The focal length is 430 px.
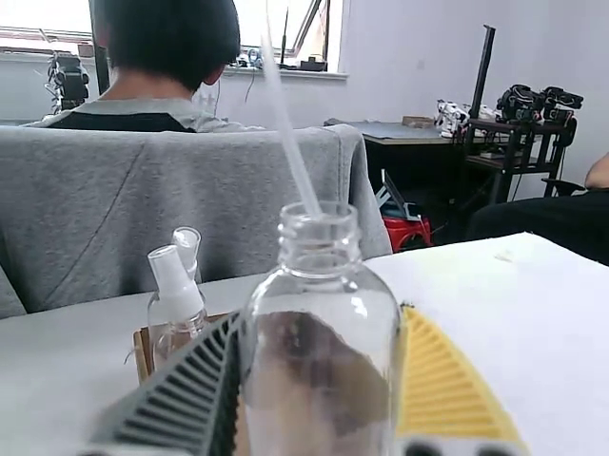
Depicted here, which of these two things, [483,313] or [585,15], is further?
[585,15]

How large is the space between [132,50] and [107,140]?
0.207 m

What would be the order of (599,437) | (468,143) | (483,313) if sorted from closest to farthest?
(599,437)
(483,313)
(468,143)

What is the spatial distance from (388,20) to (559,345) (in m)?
2.510

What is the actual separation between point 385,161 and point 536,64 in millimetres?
1252

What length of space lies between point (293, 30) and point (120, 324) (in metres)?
2.414

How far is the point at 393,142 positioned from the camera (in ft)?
6.355

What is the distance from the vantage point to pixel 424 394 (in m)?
0.086

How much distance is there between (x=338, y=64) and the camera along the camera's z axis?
100.11 inches

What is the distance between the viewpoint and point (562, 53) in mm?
2382

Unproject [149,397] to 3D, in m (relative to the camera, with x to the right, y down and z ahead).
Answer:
(-0.030, 0.033, 0.083)

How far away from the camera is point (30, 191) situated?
0.397m

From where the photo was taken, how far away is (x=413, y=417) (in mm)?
81

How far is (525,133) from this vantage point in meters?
1.732

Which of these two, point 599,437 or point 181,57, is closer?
point 599,437

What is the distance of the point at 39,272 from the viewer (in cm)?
42.8

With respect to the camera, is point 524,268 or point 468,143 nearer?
point 524,268

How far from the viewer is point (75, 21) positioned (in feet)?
7.070

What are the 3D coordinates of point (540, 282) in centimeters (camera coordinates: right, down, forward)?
(30.8, 7.1, 56.5)

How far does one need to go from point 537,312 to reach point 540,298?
0.038 m

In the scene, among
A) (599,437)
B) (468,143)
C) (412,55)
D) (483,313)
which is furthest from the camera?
(412,55)

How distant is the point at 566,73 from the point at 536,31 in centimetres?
33.1

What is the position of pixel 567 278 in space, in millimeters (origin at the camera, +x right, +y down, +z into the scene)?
(350, 67, 577)
